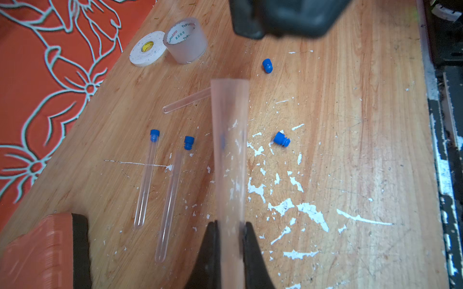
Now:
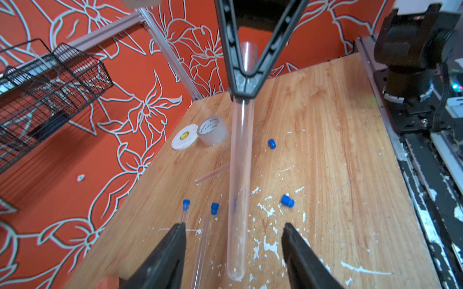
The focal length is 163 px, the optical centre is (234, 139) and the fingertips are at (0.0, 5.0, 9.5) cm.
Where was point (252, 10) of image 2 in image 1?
out of view
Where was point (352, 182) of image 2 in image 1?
[365, 122]
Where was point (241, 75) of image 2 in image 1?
out of view
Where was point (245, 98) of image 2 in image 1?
out of view
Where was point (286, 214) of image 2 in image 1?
[278, 155]
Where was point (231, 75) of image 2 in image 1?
out of view
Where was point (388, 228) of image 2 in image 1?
[398, 177]
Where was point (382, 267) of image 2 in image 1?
[382, 217]
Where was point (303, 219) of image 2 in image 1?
[299, 161]
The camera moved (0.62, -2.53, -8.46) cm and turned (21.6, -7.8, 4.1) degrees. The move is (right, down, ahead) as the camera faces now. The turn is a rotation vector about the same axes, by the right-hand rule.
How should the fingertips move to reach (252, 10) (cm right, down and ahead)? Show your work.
In image 1: out of view, so can't triangulate
Depth by eye ~ 12.3 cm
Right of the camera ~ 1.3 cm
Down from the camera ~ -9.2 cm
From the fingertips = (right, down, depth) - fingertips = (1.3, -9.2, 12.3) - (0.0, 5.0, 9.5) = (1.3, -14.2, 2.8) cm
Would closing now pinch that exact spot? no
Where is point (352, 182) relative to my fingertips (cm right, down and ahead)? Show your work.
In image 1: (365, 122)
Lens distortion: small
Without the rotation = (365, 122) rotated by (-21.6, 7.8, -4.1) degrees = (411, 175)
Shift in x = 411 - 352 = 59 px
Pixels from centre = 411 - 234 = 177 px
Depth = (focal length * move right - pixels from centre * move ahead) / shift = (163 * 0.62 - 177 * (-8.46)) / 59 = (101.06 - (-1497.42)) / 59 = 1598.48 / 59 = 27.1 cm
Right of the camera ~ 19.7 cm
Down from the camera ~ 6.6 cm
From the fingertips = (right, down, depth) - fingertips = (19.7, 6.6, 27.1) - (0.0, 5.0, 9.5) = (19.7, 1.6, 17.6) cm
Would closing now pinch that exact spot? no
